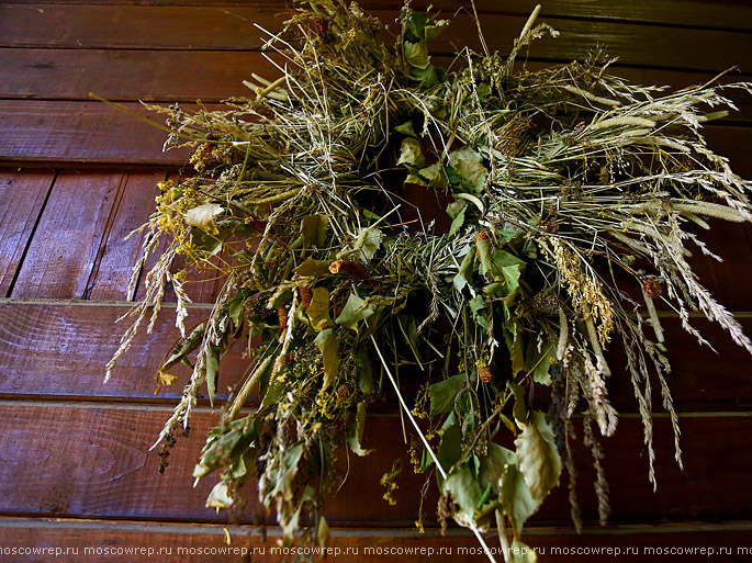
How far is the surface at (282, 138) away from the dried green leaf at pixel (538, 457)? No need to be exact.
46 cm
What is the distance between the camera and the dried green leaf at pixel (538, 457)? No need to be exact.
48 cm
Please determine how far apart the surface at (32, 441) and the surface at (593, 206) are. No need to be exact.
66 cm
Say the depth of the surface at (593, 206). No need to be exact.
62 cm
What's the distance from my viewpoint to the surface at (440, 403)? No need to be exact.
57 cm
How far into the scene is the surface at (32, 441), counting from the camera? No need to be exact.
66 cm
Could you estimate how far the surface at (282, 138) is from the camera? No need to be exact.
71 cm
